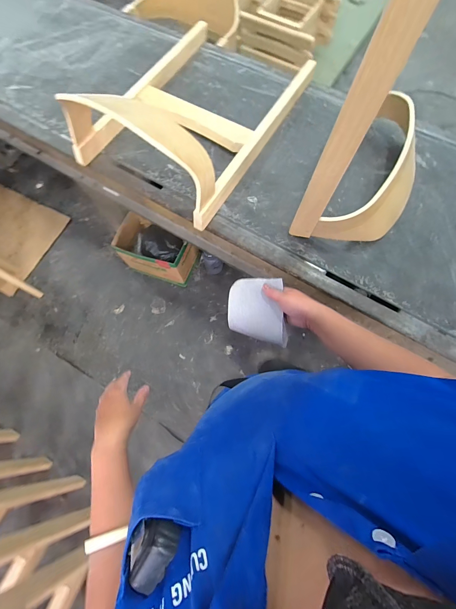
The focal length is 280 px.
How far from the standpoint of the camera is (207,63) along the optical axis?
3.554ft

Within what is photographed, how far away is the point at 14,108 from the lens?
1073mm

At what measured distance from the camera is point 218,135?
35.12 inches

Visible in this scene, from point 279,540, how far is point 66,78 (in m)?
1.53

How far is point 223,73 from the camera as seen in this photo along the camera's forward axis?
1.05 metres

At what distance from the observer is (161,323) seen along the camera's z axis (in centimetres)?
152.3

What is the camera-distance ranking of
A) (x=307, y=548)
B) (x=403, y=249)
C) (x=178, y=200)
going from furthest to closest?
(x=178, y=200)
(x=403, y=249)
(x=307, y=548)

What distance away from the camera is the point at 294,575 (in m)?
0.19

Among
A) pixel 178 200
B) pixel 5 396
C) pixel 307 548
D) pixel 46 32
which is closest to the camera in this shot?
pixel 307 548

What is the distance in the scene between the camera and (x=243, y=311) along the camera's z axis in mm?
593

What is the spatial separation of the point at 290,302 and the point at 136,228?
1156mm

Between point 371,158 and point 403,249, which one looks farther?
point 371,158

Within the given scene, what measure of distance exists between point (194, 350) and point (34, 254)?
110.5 cm

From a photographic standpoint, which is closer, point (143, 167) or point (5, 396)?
point (143, 167)

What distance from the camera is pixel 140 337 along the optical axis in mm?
1507

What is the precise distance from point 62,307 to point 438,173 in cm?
178.3

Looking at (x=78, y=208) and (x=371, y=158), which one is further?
(x=78, y=208)

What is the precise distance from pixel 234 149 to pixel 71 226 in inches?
49.02

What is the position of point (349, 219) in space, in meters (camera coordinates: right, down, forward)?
(0.327, -0.228, 0.758)

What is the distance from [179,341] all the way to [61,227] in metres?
1.00

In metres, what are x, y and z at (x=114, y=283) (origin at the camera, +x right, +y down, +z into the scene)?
(-0.661, -0.120, 1.628)

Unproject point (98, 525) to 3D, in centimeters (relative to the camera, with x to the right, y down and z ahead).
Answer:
(-18.7, 31.7, 40.4)

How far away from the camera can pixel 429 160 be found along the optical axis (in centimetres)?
88.6
